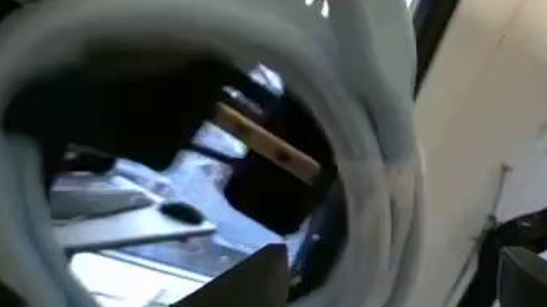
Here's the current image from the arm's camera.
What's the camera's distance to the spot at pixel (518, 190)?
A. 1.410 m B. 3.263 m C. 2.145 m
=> B. 3.263 m
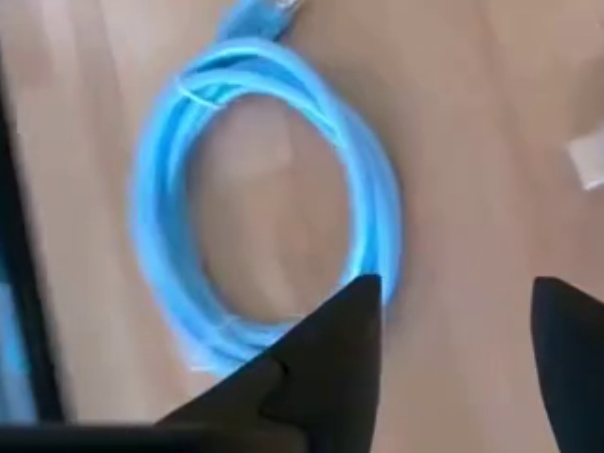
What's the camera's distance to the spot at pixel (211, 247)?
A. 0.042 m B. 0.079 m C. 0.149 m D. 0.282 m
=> D. 0.282 m
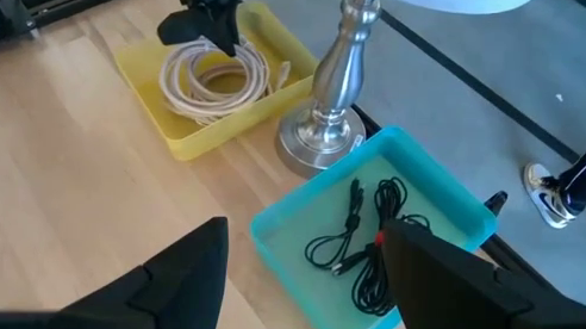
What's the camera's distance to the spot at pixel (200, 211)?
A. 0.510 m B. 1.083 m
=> A. 0.510 m
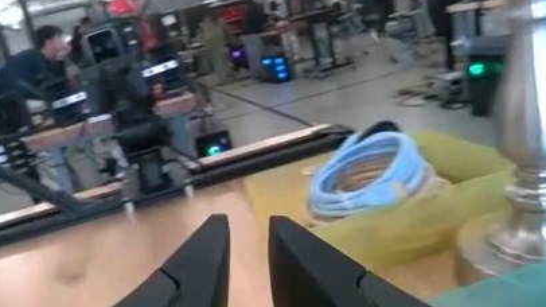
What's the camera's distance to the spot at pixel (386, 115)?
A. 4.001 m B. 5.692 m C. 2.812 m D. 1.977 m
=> A. 4.001 m
